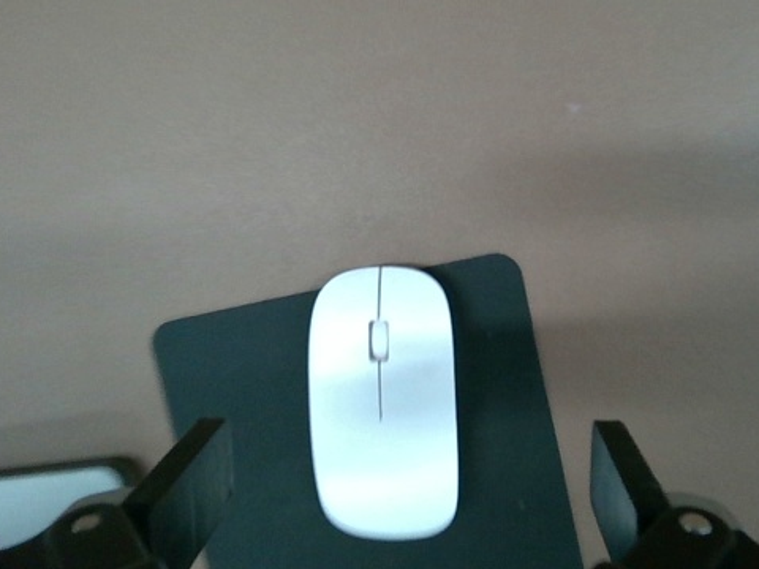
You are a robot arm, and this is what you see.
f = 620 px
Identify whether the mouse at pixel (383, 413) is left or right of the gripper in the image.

Left.

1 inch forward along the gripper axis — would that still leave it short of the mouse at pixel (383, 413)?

Yep.

